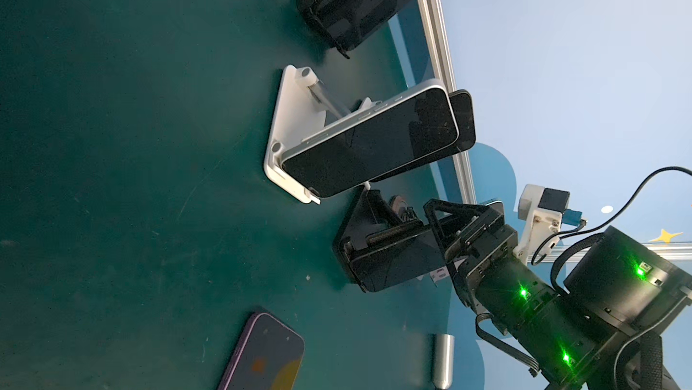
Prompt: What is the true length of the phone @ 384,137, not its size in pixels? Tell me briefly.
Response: Estimated 145 mm.

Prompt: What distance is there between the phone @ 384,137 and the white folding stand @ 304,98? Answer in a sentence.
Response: It comes to 101 mm.

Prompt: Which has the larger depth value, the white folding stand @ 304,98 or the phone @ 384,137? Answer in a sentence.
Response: That would be the white folding stand.

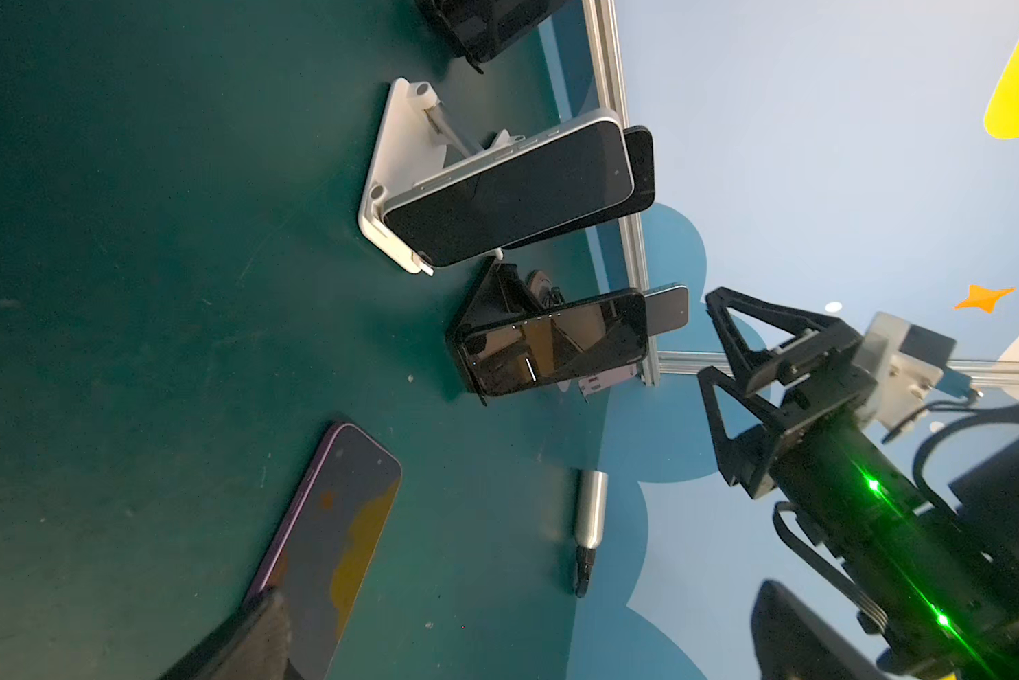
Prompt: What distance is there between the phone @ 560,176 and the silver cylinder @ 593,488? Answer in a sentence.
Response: It comes to 597 mm.

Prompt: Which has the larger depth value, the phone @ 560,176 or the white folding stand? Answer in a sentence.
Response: That would be the white folding stand.

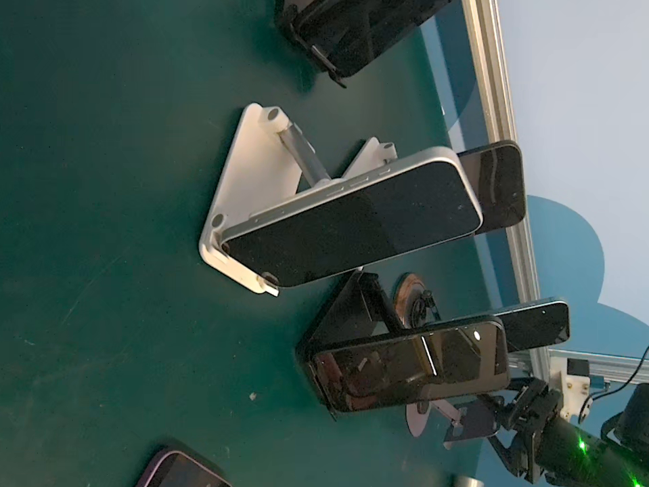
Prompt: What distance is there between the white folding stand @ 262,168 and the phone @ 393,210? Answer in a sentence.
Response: It comes to 108 mm.

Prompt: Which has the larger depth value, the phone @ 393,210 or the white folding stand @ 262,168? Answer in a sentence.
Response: That would be the white folding stand.

